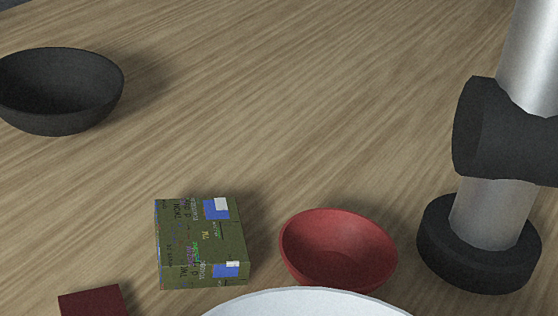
> The tile near (94, 315) is it farther from camera than the surface at (277, 194)? True or false?
false
> whether the bowl near (53, 90) is farther from the viewer than the box near (200, 243)
True or false?
true
> Check whether the distance from the camera to the surface at (30, 60) exceeds 1 m. True or false?
false
